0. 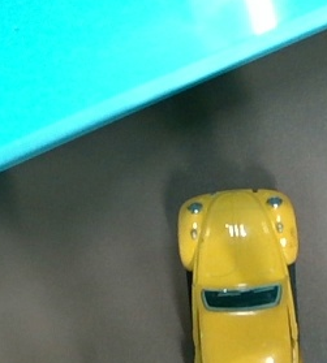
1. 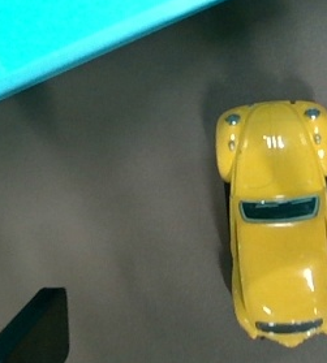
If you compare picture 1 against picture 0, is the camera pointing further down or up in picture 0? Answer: up
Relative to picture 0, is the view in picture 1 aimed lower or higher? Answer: lower
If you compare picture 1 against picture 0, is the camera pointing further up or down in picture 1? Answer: down
